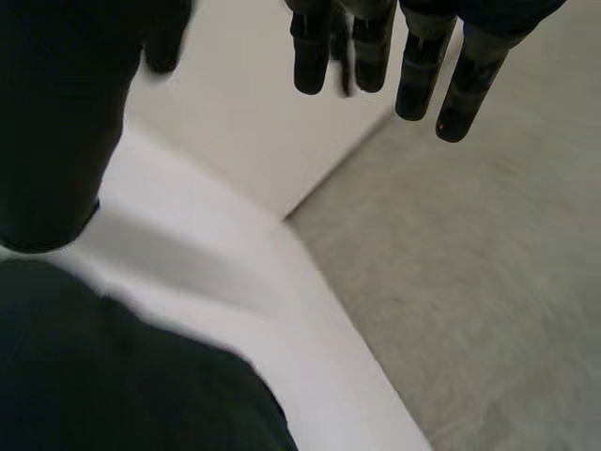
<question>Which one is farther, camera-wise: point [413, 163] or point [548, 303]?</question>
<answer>Point [413, 163].</answer>
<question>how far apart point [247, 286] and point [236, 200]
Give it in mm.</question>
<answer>285 millimetres.</answer>
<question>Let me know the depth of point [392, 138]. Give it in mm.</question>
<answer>852 millimetres.</answer>
